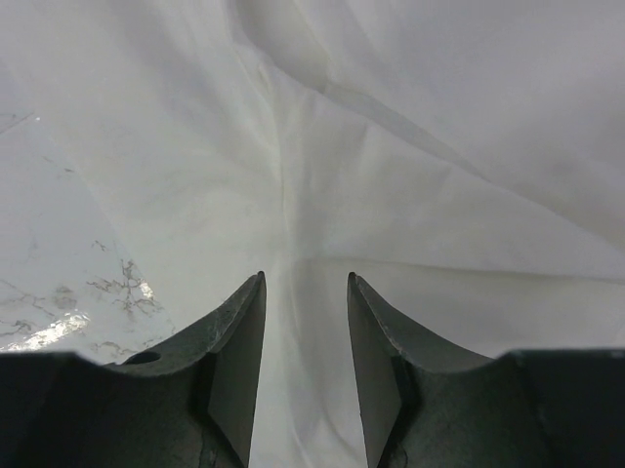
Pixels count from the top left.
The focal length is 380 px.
How far forward along the gripper's axis does the marble at (49, 331) sit relative to the gripper's fingertips, in meters? No need to be exact. Number only.
=> 0.01
Is the marble at (49, 331) to the gripper's left or to its right?
=> left
